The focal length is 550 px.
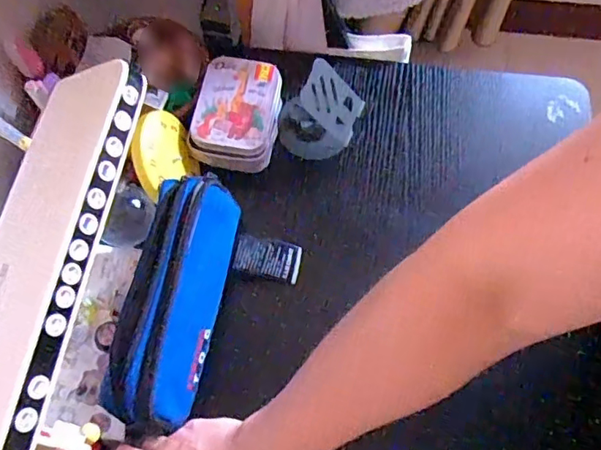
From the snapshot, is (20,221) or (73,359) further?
(73,359)

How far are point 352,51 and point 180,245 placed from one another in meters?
0.310

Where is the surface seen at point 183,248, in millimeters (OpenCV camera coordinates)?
(-111, 23, 518)

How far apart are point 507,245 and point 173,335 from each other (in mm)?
333

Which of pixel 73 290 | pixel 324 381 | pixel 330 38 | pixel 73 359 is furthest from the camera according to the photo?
pixel 330 38

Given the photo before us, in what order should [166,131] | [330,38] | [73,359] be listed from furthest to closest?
[330,38] → [166,131] → [73,359]

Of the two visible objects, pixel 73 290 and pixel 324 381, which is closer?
pixel 73 290

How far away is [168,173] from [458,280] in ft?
1.050

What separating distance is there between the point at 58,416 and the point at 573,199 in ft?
1.430

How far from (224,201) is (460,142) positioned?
0.287 metres

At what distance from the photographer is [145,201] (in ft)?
1.672

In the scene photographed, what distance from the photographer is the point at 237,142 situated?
21.53 inches

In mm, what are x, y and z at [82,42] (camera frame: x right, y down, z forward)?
(-223, -186, 557)

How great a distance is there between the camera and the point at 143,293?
1.664ft

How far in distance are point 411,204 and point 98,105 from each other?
403 mm

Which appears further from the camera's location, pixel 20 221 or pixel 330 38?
pixel 330 38

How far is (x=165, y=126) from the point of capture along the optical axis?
0.545 m

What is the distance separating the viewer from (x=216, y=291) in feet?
1.703

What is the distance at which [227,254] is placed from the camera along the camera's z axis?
20.65 inches

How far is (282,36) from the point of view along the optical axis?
0.614 m

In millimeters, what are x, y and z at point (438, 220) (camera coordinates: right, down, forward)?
(155, -5, 615)

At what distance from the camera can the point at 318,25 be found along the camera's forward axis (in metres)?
0.601

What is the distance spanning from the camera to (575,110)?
634 millimetres
